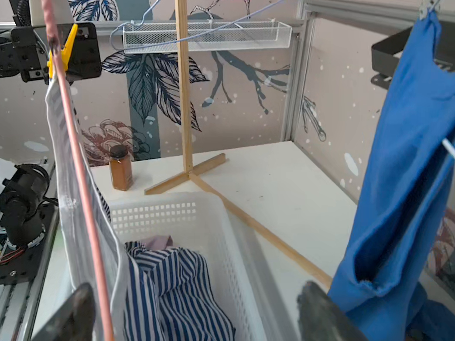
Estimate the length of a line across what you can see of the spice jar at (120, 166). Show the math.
True size ≈ 11.2 cm
Opposite edges: (119, 144), (122, 190)
Apparent size = √((122 − 119)² + (190 − 144)²) = 46 px
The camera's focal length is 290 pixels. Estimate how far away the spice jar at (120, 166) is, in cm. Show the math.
Depth = focal length × true size ÷ apparent size = 290 × 11.2 ÷ 46 = 70.6 cm
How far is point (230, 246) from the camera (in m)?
0.48
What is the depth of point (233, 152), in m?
0.94
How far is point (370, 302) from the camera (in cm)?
32.0
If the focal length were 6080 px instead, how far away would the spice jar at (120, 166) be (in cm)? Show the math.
Depth = focal length × true size ÷ apparent size = 6080 × 11.2 ÷ 46 = 1480.3 cm
